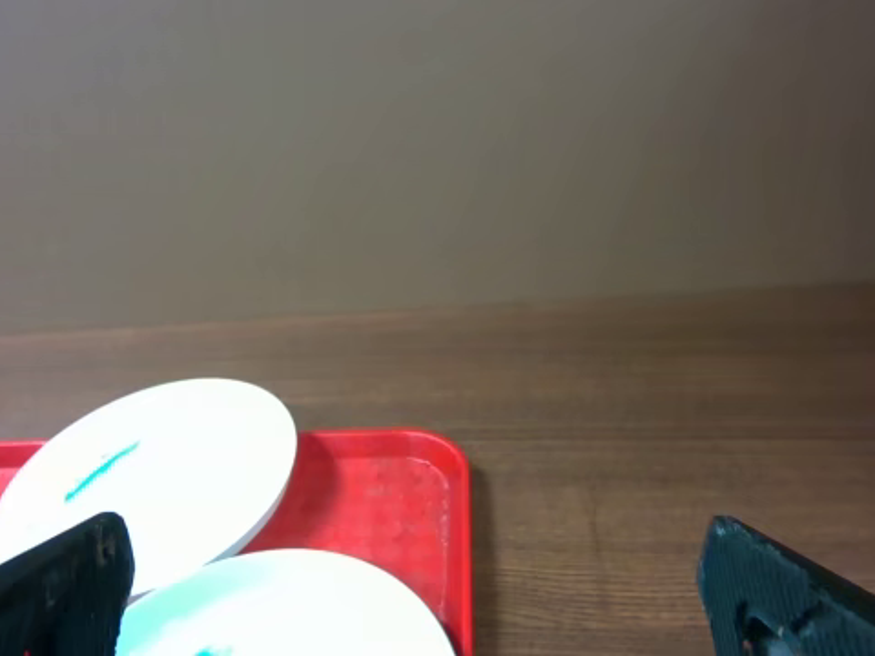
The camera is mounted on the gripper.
Query: how much distance between gripper fingers and the turquoise plate at pixel (294, 611)
(A) 11.8 centimetres
(B) 23.5 centimetres
(C) 46.8 centimetres
(D) 5.9 centimetres
Result: B
Query: Tell the distance of the fingers tips to the white plate at pixel (150, 463).
(A) 84.6 centimetres
(B) 55.9 centimetres
(C) 37.0 centimetres
Result: C
Query: Check whether the red tray at pixel (383, 492) sits less than 60 centimetres away from the jaw tips.
(A) No
(B) Yes
Result: B
